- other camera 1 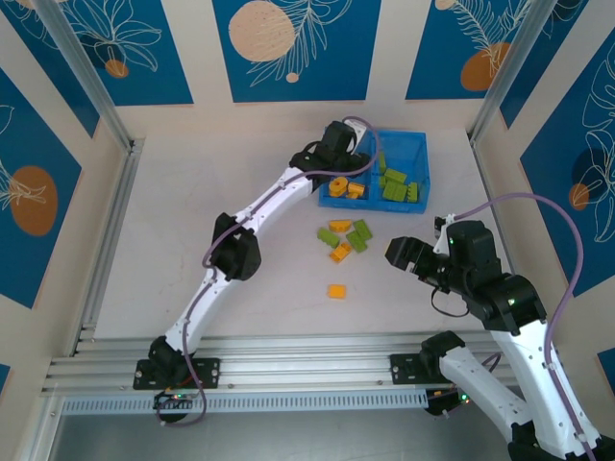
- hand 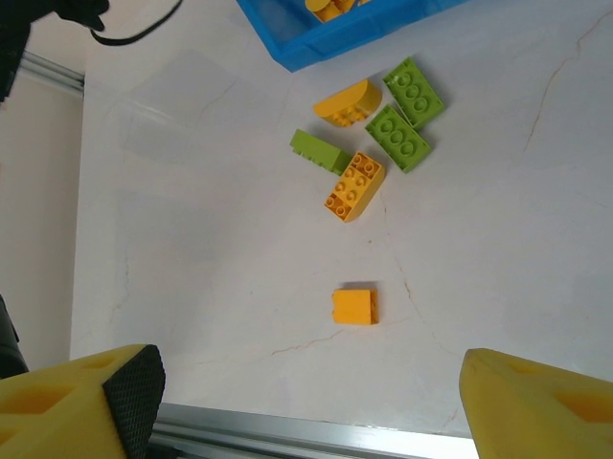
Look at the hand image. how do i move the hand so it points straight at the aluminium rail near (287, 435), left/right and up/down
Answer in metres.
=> Move the gripper 0.021 metres to the left and 0.296 metres down.
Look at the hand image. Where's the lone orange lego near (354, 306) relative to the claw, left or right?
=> Should be right.
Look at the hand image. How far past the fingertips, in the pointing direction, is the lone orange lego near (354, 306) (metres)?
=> 0.207 metres or so.
